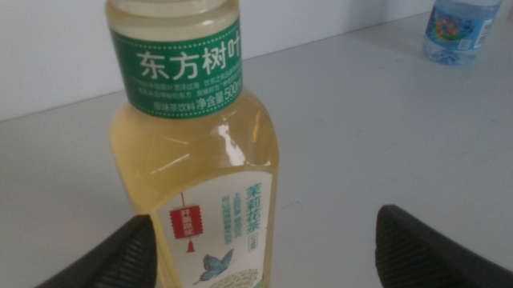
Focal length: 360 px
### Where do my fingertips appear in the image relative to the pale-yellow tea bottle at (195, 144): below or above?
In the image, the fingertips are below the pale-yellow tea bottle at (195, 144).

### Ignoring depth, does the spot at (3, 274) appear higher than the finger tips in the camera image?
No.

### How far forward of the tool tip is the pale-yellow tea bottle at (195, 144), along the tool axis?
Around 1.4 inches forward.

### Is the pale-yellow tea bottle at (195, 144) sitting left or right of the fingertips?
Hmm, left.

